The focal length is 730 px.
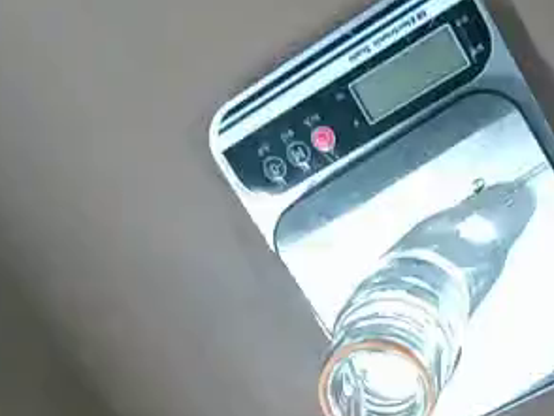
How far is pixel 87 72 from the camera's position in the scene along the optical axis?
1.332 ft

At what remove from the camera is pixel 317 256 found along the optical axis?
35.6 centimetres

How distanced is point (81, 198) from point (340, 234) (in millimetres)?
153

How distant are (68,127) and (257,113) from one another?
11.0 cm

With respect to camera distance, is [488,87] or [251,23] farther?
[251,23]

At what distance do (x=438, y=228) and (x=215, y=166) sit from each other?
4.94 inches

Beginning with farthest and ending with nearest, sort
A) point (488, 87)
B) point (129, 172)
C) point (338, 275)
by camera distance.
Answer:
point (129, 172)
point (338, 275)
point (488, 87)

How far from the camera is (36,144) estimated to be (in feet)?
1.387

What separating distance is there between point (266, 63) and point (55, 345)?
209 mm

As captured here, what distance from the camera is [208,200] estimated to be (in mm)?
401

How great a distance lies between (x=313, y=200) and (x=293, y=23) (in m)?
0.088

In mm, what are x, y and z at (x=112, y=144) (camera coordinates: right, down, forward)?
(-85, -33, 410)

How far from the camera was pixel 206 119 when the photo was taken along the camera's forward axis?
0.393 meters

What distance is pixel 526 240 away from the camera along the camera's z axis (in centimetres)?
32.4

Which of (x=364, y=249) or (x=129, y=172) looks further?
(x=129, y=172)

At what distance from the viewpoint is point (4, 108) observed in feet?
1.390

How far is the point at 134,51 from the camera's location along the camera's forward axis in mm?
396

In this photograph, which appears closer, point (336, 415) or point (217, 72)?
point (336, 415)

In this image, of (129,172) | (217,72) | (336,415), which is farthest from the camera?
(129,172)

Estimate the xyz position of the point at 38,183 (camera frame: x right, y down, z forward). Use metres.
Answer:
(-0.128, -0.012, 0.427)

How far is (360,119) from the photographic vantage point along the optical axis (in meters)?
0.352

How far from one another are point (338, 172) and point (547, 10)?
0.406 feet

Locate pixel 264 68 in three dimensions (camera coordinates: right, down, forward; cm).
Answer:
(-0.5, -6.9, 37.9)
